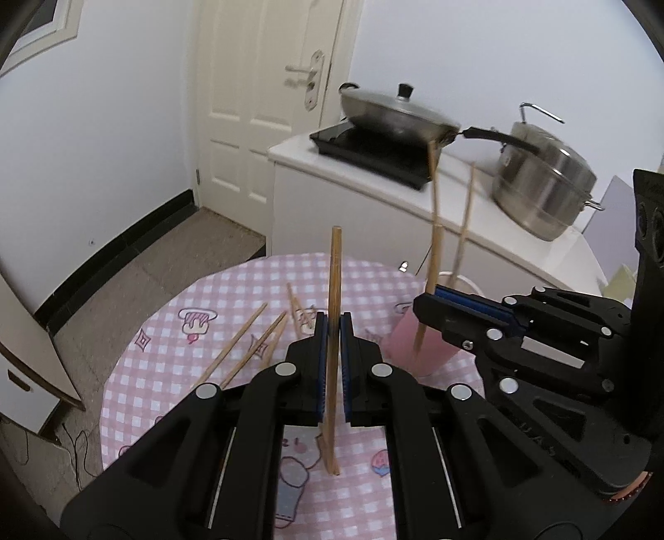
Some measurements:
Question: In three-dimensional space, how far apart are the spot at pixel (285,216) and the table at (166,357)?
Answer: ~43.9 cm

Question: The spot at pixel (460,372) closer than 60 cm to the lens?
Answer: Yes

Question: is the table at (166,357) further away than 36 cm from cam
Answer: No

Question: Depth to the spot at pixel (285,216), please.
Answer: ~61.1 cm

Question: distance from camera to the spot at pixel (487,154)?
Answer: ~72.9 cm

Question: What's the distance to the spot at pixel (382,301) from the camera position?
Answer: ~36.2 cm

